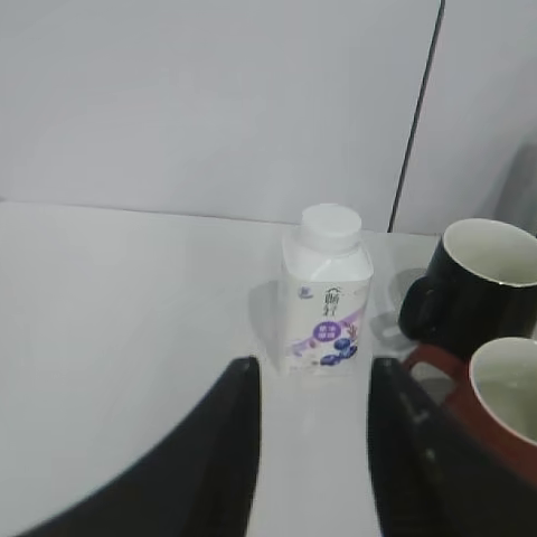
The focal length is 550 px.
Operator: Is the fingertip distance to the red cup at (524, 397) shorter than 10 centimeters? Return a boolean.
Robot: False
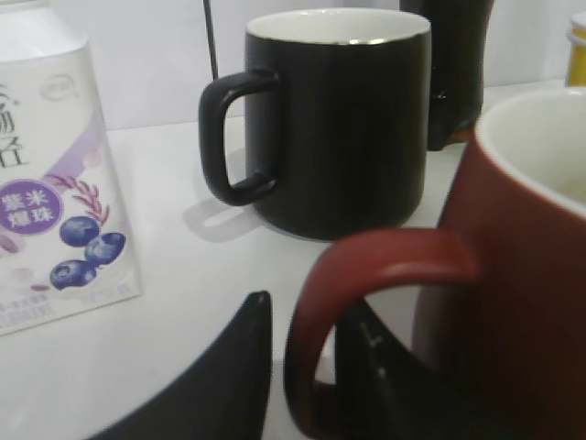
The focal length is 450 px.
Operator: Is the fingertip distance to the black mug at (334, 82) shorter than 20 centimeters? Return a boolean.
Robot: True
